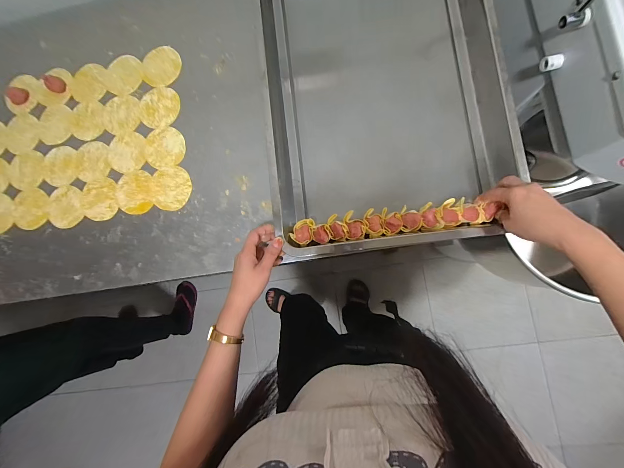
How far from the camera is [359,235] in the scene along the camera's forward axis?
44.7 cm

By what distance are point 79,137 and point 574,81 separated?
0.895m

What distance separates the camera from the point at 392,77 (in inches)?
20.04

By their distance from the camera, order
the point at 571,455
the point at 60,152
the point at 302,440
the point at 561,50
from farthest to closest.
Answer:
the point at 571,455 → the point at 60,152 → the point at 561,50 → the point at 302,440

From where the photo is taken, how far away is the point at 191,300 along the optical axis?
124.2 cm

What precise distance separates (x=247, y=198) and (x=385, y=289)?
906 millimetres

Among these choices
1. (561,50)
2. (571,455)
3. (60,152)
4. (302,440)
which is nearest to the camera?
(302,440)

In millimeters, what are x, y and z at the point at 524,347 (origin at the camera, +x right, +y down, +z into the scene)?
(866, 462, 1137)

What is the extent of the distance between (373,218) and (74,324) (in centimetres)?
108.2

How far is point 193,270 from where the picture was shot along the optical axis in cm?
50.6

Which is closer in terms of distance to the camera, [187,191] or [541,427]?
[187,191]

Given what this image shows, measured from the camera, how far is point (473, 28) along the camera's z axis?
48.3cm

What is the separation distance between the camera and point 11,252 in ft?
1.795

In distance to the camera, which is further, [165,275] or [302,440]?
[165,275]

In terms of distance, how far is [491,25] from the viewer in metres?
0.440

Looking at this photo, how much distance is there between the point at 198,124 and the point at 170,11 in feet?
0.832

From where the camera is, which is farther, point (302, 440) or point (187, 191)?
point (187, 191)

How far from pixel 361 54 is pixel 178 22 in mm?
366

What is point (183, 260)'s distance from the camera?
511 millimetres

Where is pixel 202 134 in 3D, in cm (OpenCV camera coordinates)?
(-20.6, -18.7, 52.3)

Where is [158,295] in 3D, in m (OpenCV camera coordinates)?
(-0.698, 0.281, 1.268)

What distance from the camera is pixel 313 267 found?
1.287 m

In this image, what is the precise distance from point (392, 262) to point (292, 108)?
887 mm
